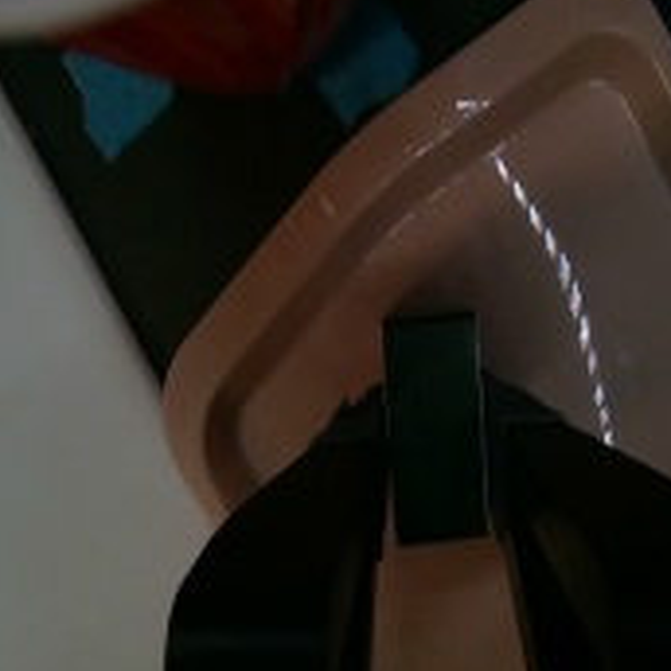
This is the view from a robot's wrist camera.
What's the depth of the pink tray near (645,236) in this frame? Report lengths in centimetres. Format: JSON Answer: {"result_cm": 14.0}
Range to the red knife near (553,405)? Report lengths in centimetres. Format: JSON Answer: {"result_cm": null}
